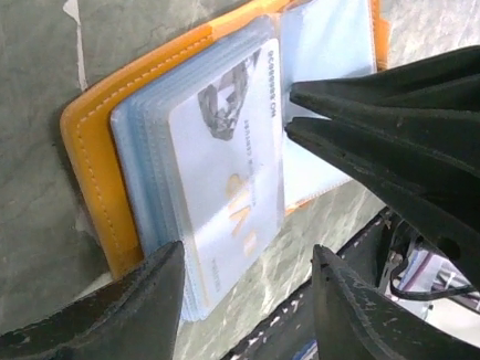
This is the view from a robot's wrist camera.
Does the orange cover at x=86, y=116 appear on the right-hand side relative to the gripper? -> No.
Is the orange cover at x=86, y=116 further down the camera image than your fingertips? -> No.
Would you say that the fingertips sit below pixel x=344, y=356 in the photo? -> No.
